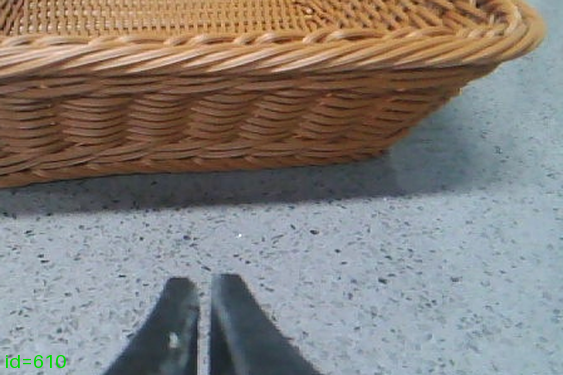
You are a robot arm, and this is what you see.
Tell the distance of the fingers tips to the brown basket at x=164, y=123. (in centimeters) 11.1 centimeters
